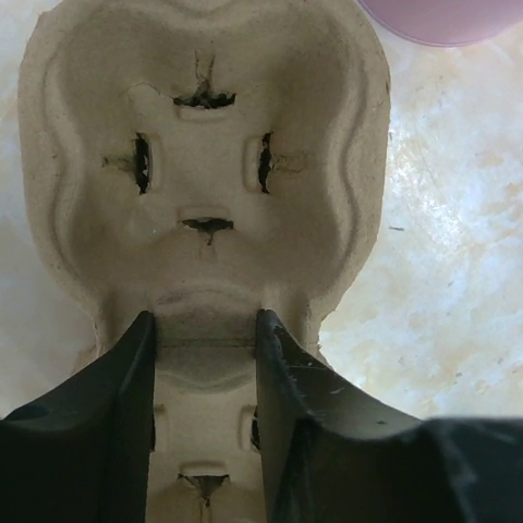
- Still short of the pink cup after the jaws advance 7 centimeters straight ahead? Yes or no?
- Yes.
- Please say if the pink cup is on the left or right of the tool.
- With the gripper as reference, the pink cup sits to the right.
